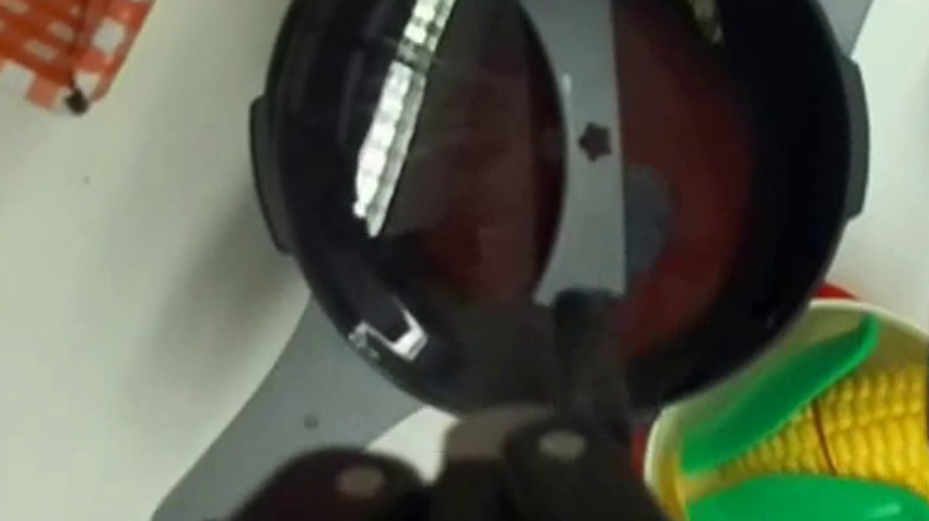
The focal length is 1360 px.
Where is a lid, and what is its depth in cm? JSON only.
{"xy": [507, 108], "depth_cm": 27.2}
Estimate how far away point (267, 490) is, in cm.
11.8
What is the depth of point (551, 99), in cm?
27.1
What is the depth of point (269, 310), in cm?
34.4
